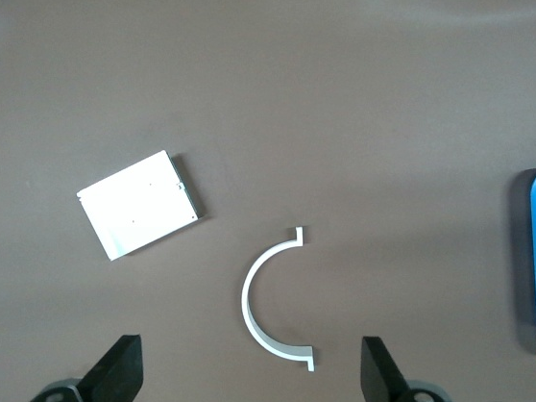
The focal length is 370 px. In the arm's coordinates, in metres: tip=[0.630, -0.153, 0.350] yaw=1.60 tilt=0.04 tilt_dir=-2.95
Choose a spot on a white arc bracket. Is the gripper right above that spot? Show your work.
White arc bracket: at (294, 353)
Going straight down, the gripper lands at: (269, 251)
Offset right in the image ≈ 0.031 m
Offset up in the image ≈ -0.145 m
Image right, in the arm's axes = (cos(yaw), sin(yaw)) = (cos(1.60), sin(1.60)) = (-0.029, 1.000)
Image up, in the arm's axes = (-sin(yaw), cos(yaw)) = (-1.000, -0.029)
Move = offset right * image right + offset up * image up = 0.031 * (-0.029, 1.000) + (-0.145) * (-1.000, -0.029) = (0.144, 0.035) m
Target = tip + move = (0.630, -0.153) + (0.144, 0.035) = (0.774, -0.118) m
Distance to move = sqrt(0.144^2 + 0.035^2) = 0.148 m
Lined up (within 0.02 m)? 0.148 >= 0.02, so no
